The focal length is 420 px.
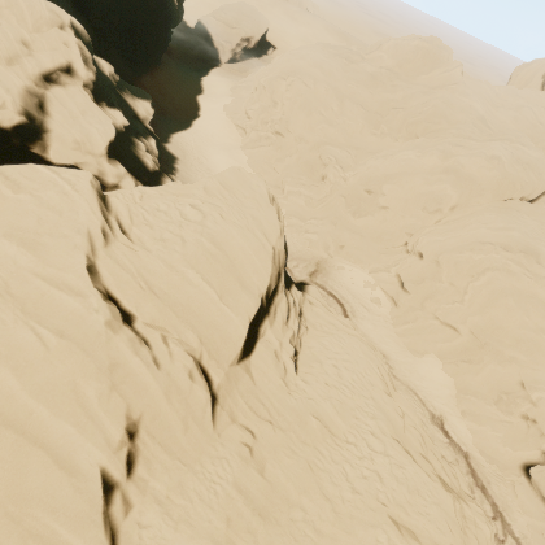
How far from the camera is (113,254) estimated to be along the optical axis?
13089 mm

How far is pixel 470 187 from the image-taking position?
106 feet

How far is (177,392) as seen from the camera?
1177 cm

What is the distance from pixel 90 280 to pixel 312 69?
37.5 meters

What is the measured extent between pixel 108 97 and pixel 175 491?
29.7 m

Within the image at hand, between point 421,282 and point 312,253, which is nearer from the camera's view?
point 421,282

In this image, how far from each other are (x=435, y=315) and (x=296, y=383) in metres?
18.3

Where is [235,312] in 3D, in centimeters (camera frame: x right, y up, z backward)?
(-124, -145, -1449)

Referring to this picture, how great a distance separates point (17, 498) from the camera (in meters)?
9.45

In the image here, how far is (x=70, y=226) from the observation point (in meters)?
12.7

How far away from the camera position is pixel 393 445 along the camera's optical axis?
15815 mm

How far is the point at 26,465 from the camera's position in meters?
9.69

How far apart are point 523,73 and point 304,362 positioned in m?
52.9

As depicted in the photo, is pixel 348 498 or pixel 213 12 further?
pixel 213 12

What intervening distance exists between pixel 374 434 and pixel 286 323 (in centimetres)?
589

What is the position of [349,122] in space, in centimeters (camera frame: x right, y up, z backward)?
(751, 1389, -4129)

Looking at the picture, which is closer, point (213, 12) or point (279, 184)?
point (279, 184)

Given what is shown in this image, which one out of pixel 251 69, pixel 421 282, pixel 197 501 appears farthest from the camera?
pixel 251 69

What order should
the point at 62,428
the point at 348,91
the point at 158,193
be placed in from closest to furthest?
1. the point at 62,428
2. the point at 158,193
3. the point at 348,91

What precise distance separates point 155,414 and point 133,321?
2.79 meters

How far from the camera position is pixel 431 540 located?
13.2 m

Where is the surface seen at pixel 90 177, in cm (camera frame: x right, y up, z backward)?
(-568, 287, -1411)

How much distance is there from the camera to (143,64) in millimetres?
51067
